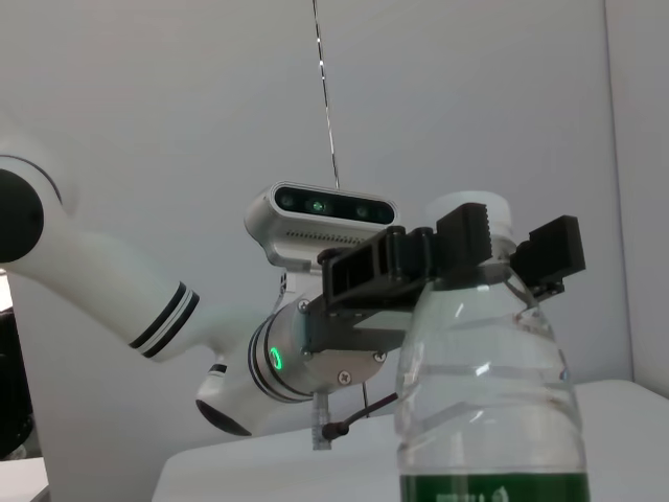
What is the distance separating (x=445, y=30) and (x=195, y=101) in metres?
0.327

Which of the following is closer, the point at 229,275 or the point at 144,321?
the point at 144,321

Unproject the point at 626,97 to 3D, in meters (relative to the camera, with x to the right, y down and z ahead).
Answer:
(0.360, -0.195, 0.807)

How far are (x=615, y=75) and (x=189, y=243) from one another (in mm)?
586

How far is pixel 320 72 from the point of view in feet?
2.600

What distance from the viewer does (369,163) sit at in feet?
2.681

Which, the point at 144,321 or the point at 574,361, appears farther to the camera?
the point at 574,361

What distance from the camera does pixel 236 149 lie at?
2.591 ft

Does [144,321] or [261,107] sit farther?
[261,107]

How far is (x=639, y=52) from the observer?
2.513 ft

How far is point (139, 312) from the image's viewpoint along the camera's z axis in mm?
425

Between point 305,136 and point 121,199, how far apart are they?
9.38 inches

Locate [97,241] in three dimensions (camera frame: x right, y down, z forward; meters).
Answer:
(-0.162, -0.008, 0.422)

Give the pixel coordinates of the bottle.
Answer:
[486, 419]

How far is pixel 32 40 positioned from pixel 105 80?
0.297 ft

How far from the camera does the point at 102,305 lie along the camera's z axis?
420 millimetres

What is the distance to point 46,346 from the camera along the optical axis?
0.775m

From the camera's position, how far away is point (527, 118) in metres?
0.836
